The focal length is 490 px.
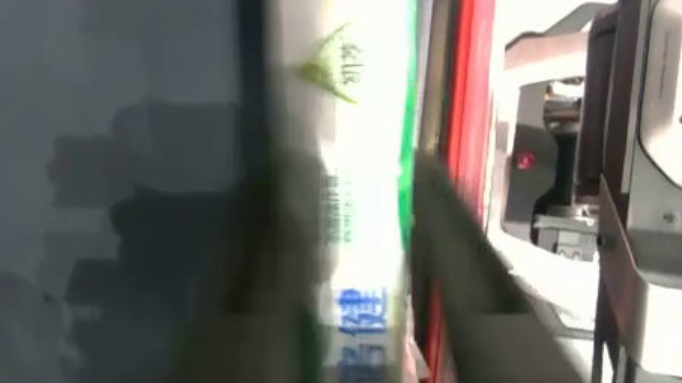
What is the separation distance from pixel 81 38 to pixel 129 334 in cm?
9.5

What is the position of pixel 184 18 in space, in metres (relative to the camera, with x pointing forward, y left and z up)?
(0.154, 0.050, 0.055)

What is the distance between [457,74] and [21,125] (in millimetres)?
139

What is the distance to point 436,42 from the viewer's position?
0.537 ft

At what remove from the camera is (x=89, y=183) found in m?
0.149

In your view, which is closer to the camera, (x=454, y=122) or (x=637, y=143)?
(x=454, y=122)

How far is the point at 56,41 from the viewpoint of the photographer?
149mm

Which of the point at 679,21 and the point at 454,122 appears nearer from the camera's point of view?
the point at 454,122

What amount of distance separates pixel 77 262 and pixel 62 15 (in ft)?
0.256

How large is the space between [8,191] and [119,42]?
0.058m

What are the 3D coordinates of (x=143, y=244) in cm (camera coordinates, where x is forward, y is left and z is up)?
(15.1, 6.2, -1.7)

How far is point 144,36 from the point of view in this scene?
152mm

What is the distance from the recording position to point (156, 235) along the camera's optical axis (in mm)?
151

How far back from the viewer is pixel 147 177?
0.496ft

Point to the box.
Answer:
(358, 185)

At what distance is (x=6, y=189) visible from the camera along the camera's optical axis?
0.146m

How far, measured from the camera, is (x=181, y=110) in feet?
0.501

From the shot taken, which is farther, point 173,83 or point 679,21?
point 679,21
